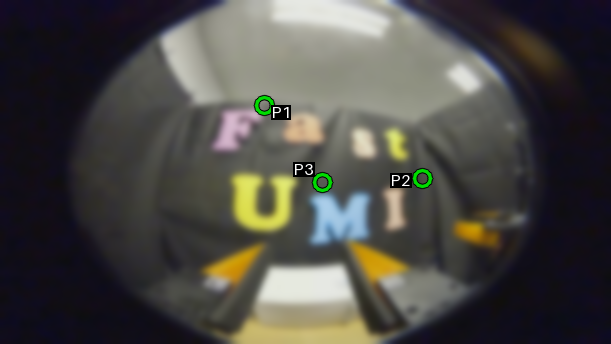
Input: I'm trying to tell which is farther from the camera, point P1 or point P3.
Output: point P1
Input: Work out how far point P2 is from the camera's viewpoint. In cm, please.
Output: 93.4 cm
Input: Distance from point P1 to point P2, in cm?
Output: 136.4 cm
